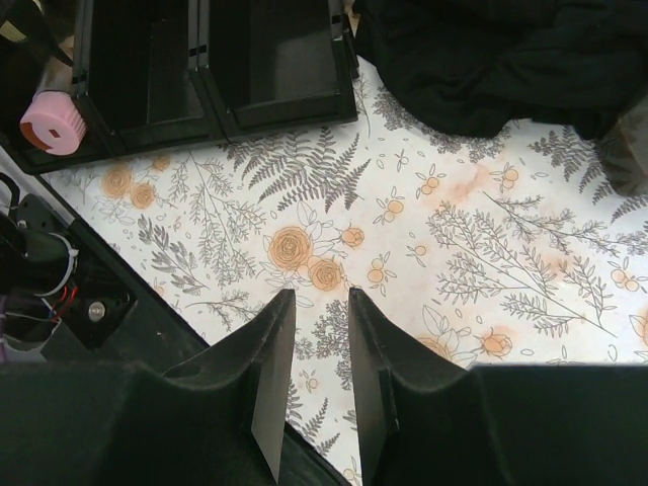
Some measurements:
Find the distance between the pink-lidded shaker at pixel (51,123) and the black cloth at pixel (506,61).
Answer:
37.0 cm
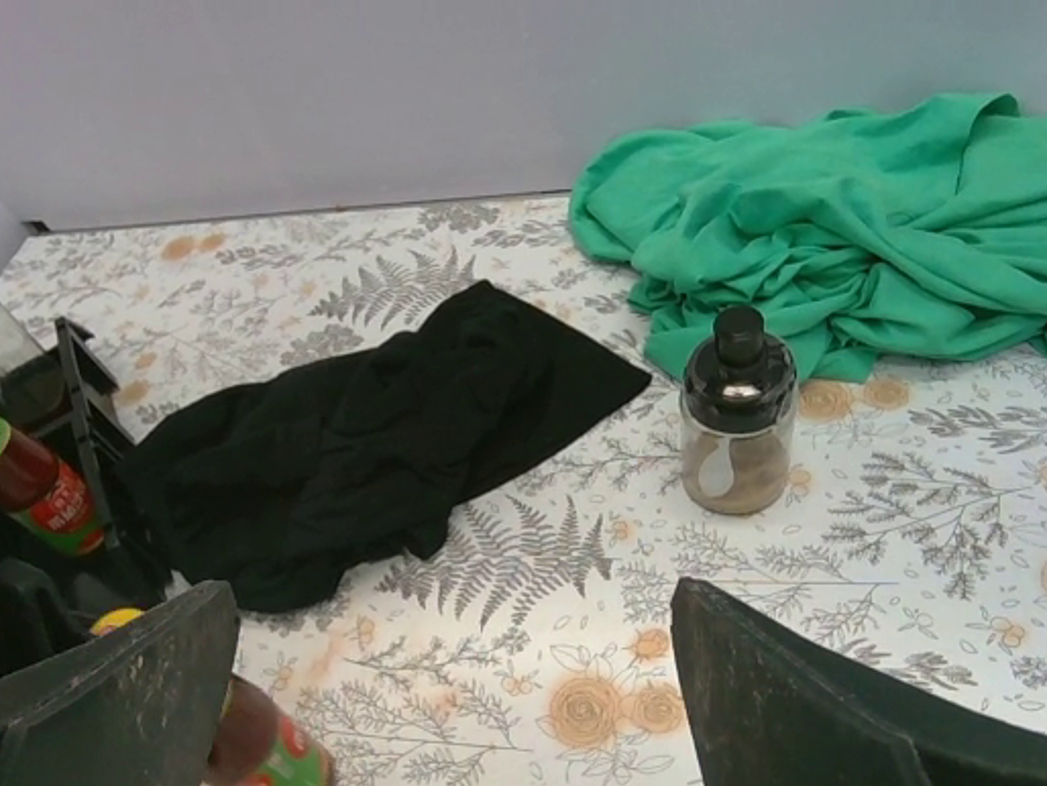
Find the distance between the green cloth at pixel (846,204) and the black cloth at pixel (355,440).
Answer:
34.9 cm
